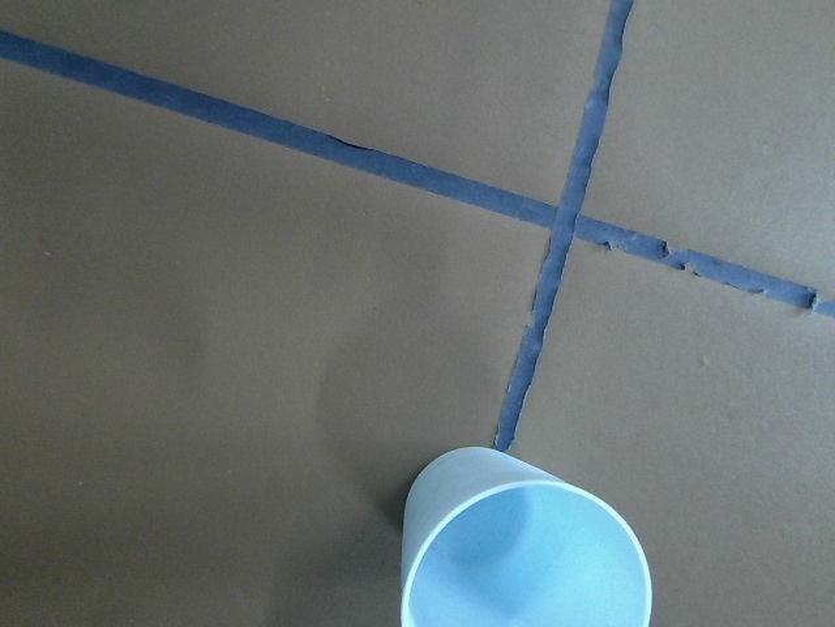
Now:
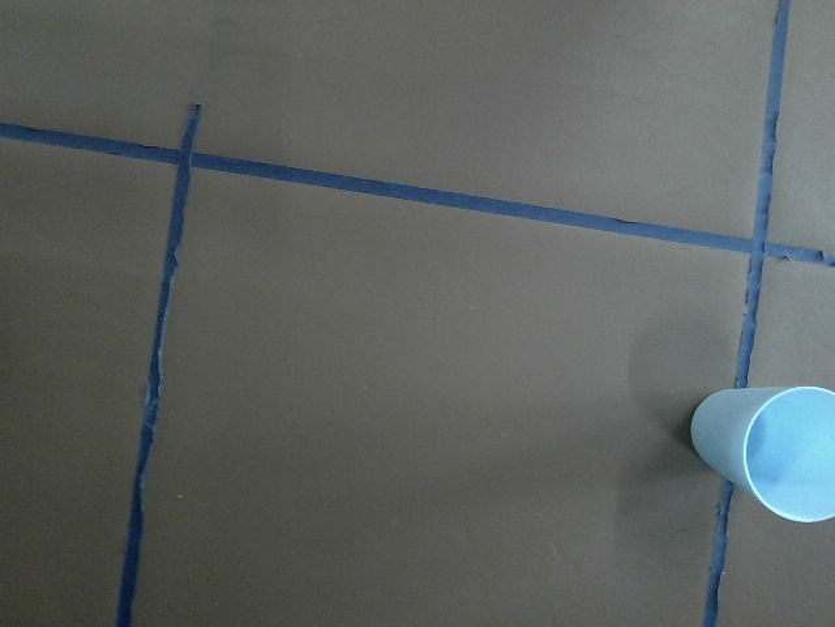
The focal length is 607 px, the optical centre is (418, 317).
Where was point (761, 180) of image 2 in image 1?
[586, 112]
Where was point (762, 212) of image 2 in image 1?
[581, 164]
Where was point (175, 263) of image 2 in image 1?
out of view
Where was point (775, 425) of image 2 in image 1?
[539, 517]
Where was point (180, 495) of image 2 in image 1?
out of view
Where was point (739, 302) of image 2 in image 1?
[520, 306]
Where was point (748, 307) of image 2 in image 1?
[533, 317]
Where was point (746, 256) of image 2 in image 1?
[544, 233]
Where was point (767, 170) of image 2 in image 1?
[601, 96]
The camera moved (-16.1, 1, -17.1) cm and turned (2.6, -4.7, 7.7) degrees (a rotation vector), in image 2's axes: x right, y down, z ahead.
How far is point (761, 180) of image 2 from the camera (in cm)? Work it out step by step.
In image 1: (586, 112)
Lens distortion: small
With the camera's turn undone = (586, 112) rotated by (-2.6, 4.7, -7.7) degrees = (610, 114)
Disparity in x = 610 − 761 = -151 px
Pixels from centre = 610 − 418 = 192 px
Depth = (focal length × move right − pixels from centre × move ahead) / disparity = (607 × (-16.1) − 192 × (-17.1)) / (-151) = (-9772.7 − (-3283.2)) / (-151) = -6489.5 / (-151) = 43.0 cm
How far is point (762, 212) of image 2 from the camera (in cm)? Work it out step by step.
In image 1: (581, 164)
Lens distortion: small
With the camera's turn undone = (581, 164) rotated by (-2.6, 4.7, -7.7) degrees = (613, 166)
Disparity in x = 613 − 762 = -149 px
Pixels from centre = 613 − 418 = 195 px
Depth = (focal length × move right − pixels from centre × move ahead) / disparity = (607 × (-16.1) − 195 × (-17.1)) / (-149) = (-9772.7 − (-3334.5)) / (-149) = -6438.2 / (-149) = 43.2 cm
